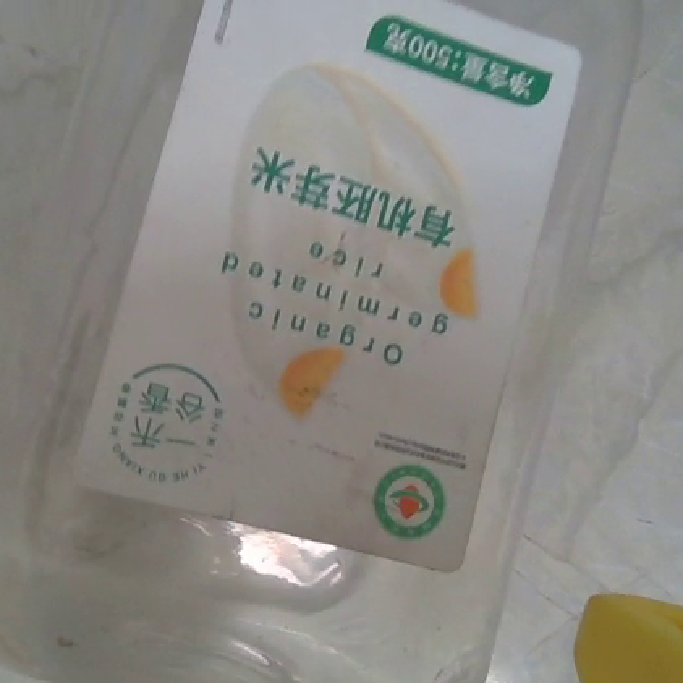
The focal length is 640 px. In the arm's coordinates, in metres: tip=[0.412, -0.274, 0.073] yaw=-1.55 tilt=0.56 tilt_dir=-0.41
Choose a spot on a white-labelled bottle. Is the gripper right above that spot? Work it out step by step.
White-labelled bottle: pixel (311, 355)
Going straight down, the gripper lands at: (199, 560)
Offset right in the image ≈ 0.008 m
Offset up in the image ≈ 0.041 m
Image right, in the arm's axes = (cos(yaw), sin(yaw)) = (cos(-1.55), sin(-1.55)) = (0.021, -1.000)
Image up, in the arm's axes = (-sin(yaw), cos(yaw)) = (1.000, 0.021)
Move = offset right * image right + offset up * image up = 0.008 * (0.021, -1.000) + 0.041 * (1.000, 0.021) = (0.041, -0.007) m
Target = tip + move = (0.412, -0.274) + (0.041, -0.007) = (0.453, -0.281) m
Length of the move = sqrt(0.041^2 + (-0.007)^2) = 0.042 m
Lined up (within 0.02 m)? 0.042 >= 0.02, so no
